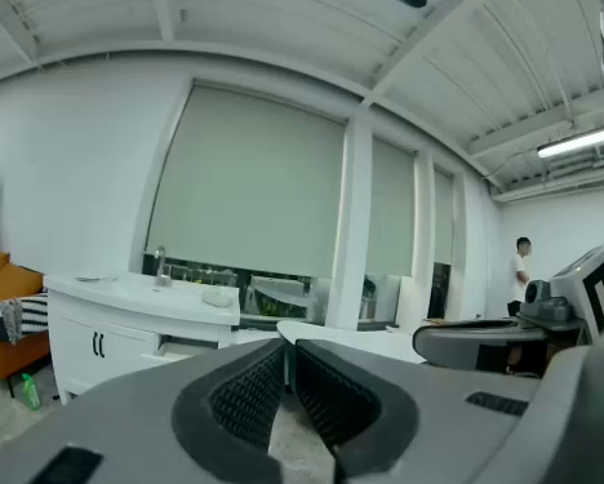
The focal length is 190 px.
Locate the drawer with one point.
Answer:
(190, 343)

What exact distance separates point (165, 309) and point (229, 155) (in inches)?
48.76

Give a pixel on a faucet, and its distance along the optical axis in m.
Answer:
(163, 261), 1.029 m

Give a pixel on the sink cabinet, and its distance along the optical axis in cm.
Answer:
(137, 319), 64.7 cm

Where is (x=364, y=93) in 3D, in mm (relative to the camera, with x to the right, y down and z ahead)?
(618, -1422, 1576)

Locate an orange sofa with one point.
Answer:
(1,356)

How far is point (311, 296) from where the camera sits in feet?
6.622

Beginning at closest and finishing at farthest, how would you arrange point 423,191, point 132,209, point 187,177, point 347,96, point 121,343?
point 121,343, point 132,209, point 187,177, point 347,96, point 423,191

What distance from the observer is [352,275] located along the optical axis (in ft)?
5.153

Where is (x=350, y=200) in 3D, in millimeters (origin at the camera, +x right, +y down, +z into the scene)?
(415, -353, 1631)

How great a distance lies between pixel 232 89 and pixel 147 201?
1.245m

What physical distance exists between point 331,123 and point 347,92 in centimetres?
37.4

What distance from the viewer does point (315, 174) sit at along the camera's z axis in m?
1.676

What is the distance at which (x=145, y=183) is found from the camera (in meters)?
1.061

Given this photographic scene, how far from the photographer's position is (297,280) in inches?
85.50

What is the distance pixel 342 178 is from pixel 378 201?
18.30 inches

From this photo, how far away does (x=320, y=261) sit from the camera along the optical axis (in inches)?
65.14

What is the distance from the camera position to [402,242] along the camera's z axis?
6.527 feet

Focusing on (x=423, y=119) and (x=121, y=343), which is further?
(x=423, y=119)

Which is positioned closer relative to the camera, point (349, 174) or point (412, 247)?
point (349, 174)

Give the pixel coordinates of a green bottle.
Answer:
(27, 391)

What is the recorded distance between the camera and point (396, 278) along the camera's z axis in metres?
2.184
